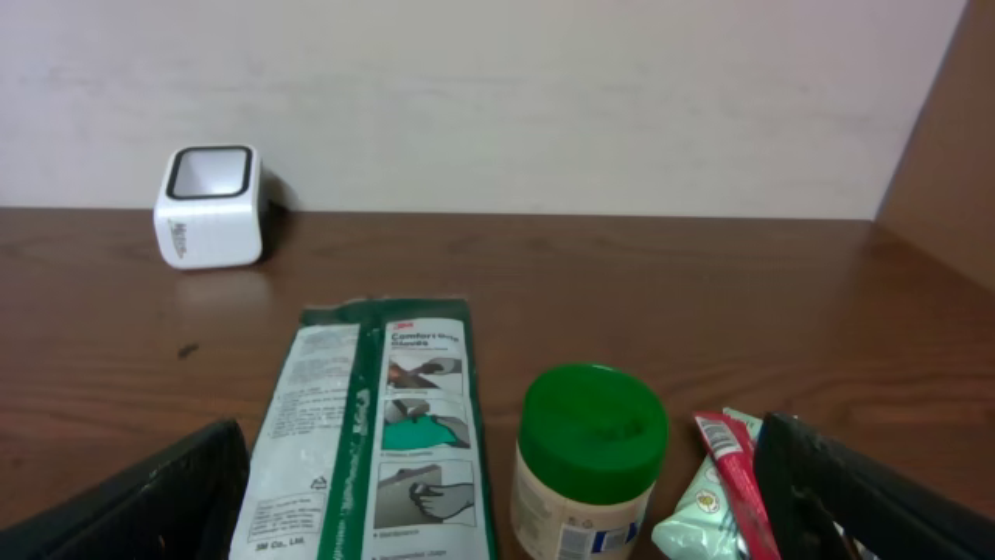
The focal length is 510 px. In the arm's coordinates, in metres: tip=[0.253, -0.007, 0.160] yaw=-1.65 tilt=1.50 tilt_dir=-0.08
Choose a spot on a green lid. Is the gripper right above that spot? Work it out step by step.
Green lid: pixel (593, 436)
Going straight down, the gripper lands: below the picture
Gap right in the picture ≈ 0.043 m
Gap up in the picture ≈ 0.091 m
Picture right, in the arm's axes = (cos(yaw), sin(yaw)) = (cos(-1.65), sin(-1.65)) = (-0.079, -0.997)
Picture up, in the arm's axes = (-sin(yaw), cos(yaw)) = (0.997, -0.079)
Move = gap right * picture right + gap up * picture up = 0.043 * (-0.079, -0.997) + 0.091 * (0.997, -0.079) = (0.087, -0.050) m
Goal = tip + move = (0.253, -0.007) + (0.087, -0.050) = (0.340, -0.057) m
Distance to move = sqrt(0.087^2 + (-0.050)^2) = 0.100 m
Lined up (within 0.02 m)? 0.100 >= 0.02, so no
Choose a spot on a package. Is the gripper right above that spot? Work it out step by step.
Package: pixel (367, 490)
Going straight down, the gripper lands: below the picture
Gap right in the picture ≈ -0.064 m
Gap up in the picture ≈ 0.108 m
Picture right, in the arm's axes = (cos(yaw), sin(yaw)) = (cos(-1.65), sin(-1.65)) = (-0.079, -0.997)
Picture up, in the arm's axes = (-sin(yaw), cos(yaw)) = (0.997, -0.079)
Move = gap right * picture right + gap up * picture up = -0.064 * (-0.079, -0.997) + 0.108 * (0.997, -0.079) = (0.113, 0.055) m
Goal = tip + move = (0.253, -0.007) + (0.113, 0.055) = (0.366, 0.048) m
Distance to move = sqrt(0.113^2 + 0.055^2) = 0.126 m
Lined up (within 0.02 m)? 0.126 >= 0.02, so no
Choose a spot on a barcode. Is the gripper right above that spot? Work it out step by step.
Barcode: pixel (723, 444)
Going straight down, the gripper lands: below the picture
Gap right in the picture ≈ 0.126 m
Gap up in the picture ≈ 0.131 m
Picture right, in the arm's axes = (cos(yaw), sin(yaw)) = (cos(-1.65), sin(-1.65)) = (-0.079, -0.997)
Picture up, in the arm's axes = (-sin(yaw), cos(yaw)) = (0.997, -0.079)
Move = gap right * picture right + gap up * picture up = 0.126 * (-0.079, -0.997) + 0.131 * (0.997, -0.079) = (0.121, -0.136) m
Goal = tip + move = (0.253, -0.007) + (0.121, -0.136) = (0.374, -0.143) m
Distance to move = sqrt(0.121^2 + (-0.136)^2) = 0.182 m
Lined up (within 0.02 m)? 0.182 >= 0.02, so no
